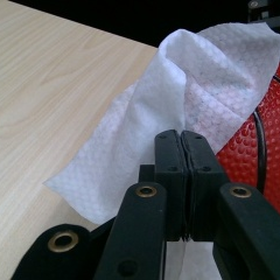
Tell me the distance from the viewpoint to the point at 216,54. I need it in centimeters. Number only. 11.3
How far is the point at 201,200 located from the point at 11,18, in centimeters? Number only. 39.0
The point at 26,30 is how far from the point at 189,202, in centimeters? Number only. 35.1
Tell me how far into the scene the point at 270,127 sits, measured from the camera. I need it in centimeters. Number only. 11.3
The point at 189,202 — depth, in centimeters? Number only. 8.1
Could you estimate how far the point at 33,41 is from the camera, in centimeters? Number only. 33.0
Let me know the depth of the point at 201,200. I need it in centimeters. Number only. 7.7
